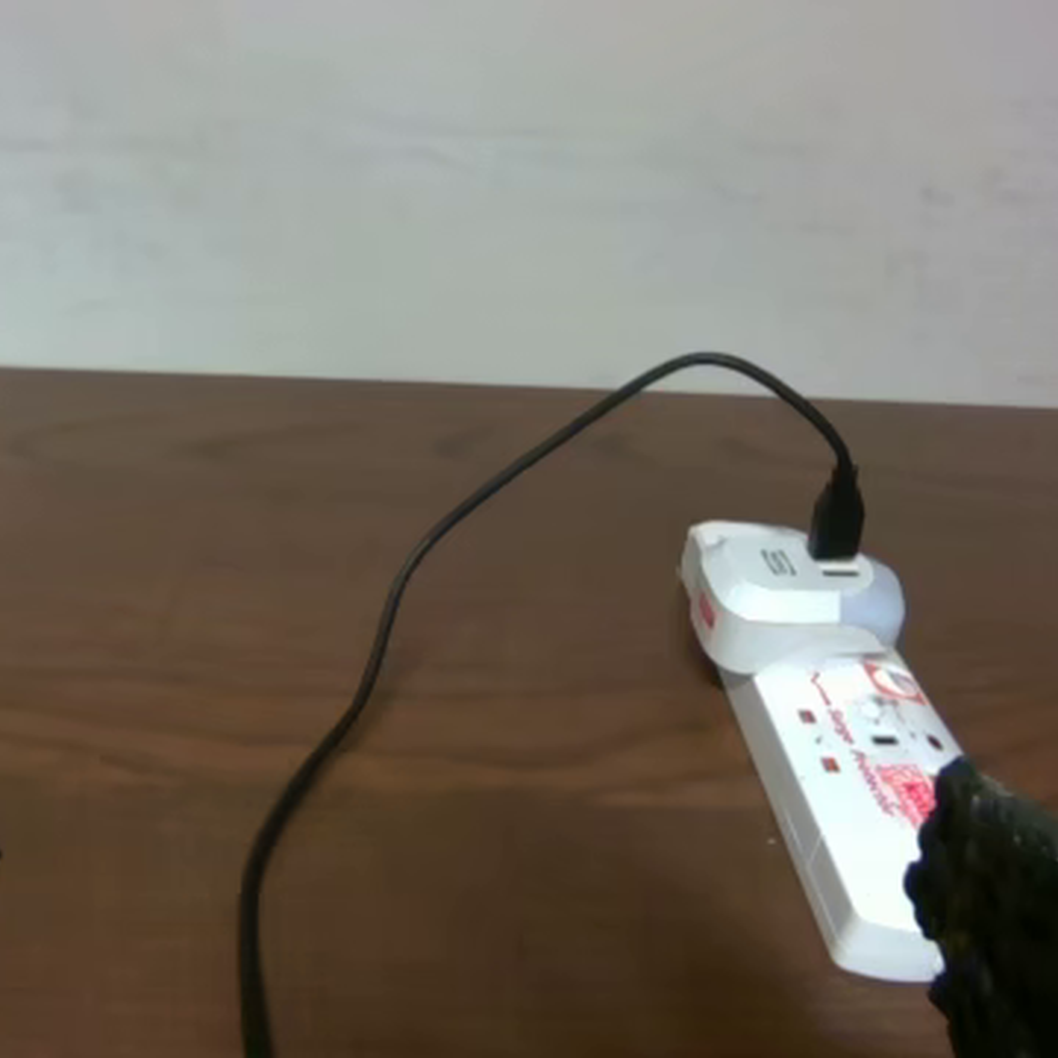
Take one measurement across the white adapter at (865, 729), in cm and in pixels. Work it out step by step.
Actual size ≈ 6.4 cm
Edge pixels: (762, 774), (927, 704)
Apparent size = √((927 − 762)² + (774 − 704)²) = 179 px
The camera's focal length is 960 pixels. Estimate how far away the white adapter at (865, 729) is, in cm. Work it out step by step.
Depth = focal length × actual size ÷ apparent size = 960 × 6.4 ÷ 179 = 34.3 cm
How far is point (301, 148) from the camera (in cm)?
55.1
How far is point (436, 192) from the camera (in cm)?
56.2
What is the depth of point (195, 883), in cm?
28.6
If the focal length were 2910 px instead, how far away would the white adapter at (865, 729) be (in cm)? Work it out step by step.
Depth = focal length × actual size ÷ apparent size = 2910 × 6.4 ÷ 179 = 104.0 cm
